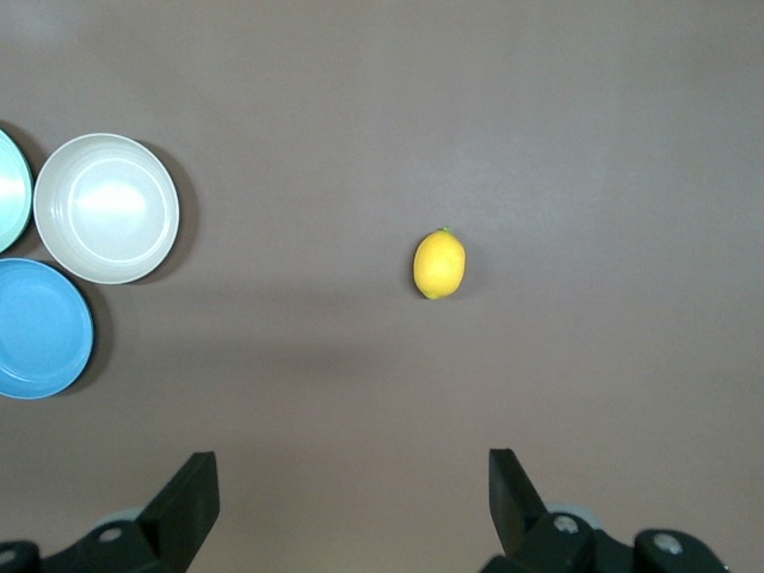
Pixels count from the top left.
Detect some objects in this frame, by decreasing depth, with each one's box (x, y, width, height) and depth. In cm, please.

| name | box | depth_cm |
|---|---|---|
| blue plate | [0, 258, 93, 141] | 64.9 |
| white plate | [33, 134, 146, 150] | 62.2 |
| blue plate | [0, 130, 33, 122] | 61.3 |
| yellow lemon | [413, 227, 53, 73] | 56.7 |

